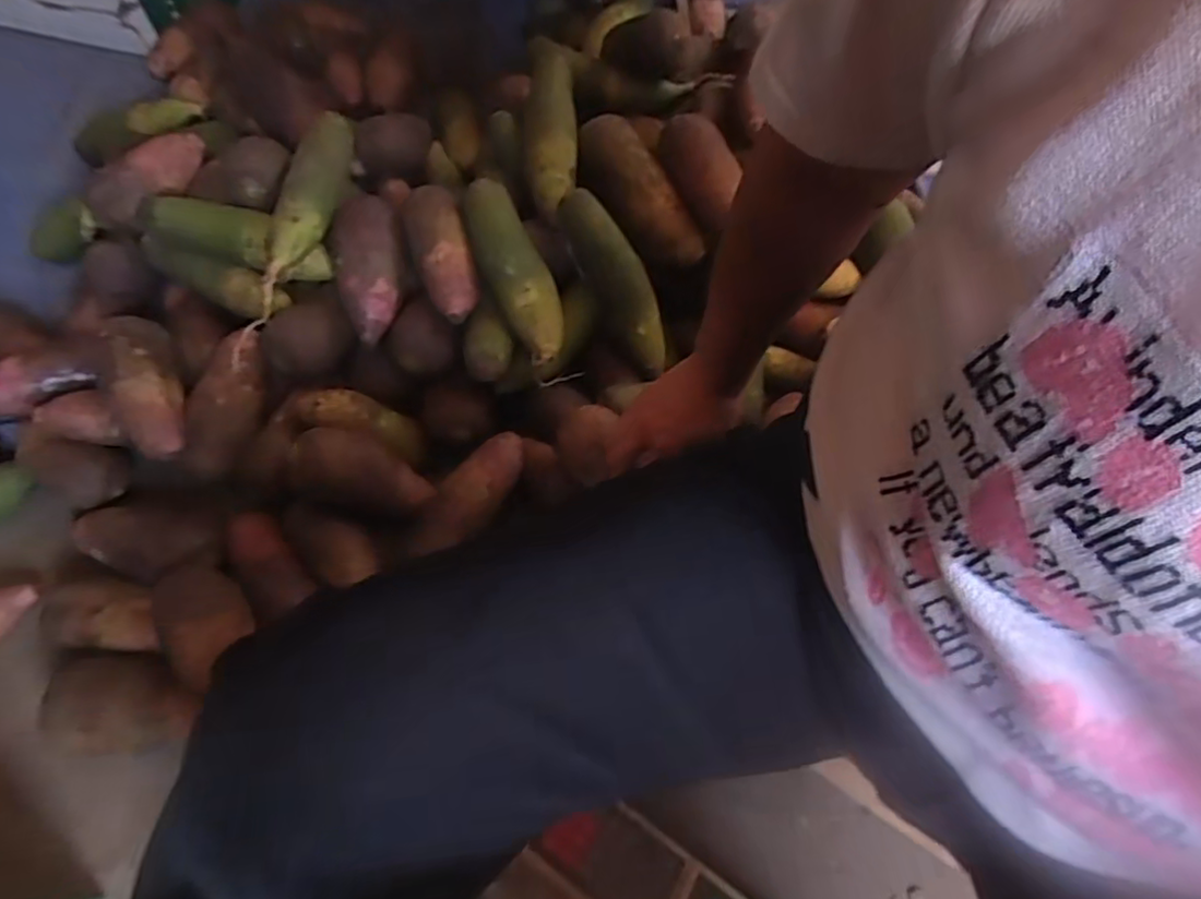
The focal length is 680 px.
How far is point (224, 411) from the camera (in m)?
0.70
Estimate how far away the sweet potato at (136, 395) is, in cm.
68.4
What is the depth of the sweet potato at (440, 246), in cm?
71.2
